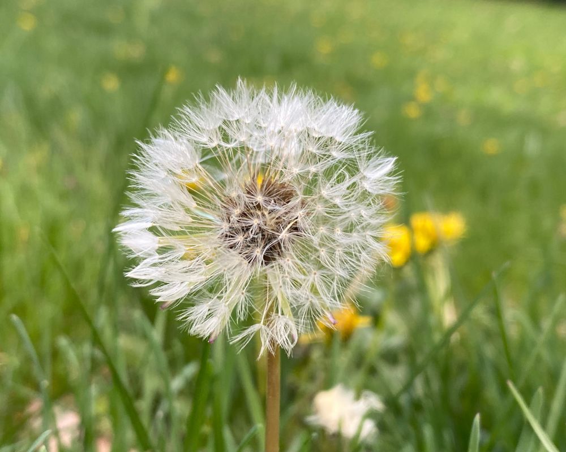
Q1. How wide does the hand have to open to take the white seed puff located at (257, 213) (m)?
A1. 0.046 m.

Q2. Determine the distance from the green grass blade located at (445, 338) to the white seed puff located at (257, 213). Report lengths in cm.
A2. 4.9 cm.

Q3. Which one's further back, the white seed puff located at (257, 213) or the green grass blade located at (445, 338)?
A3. The green grass blade.

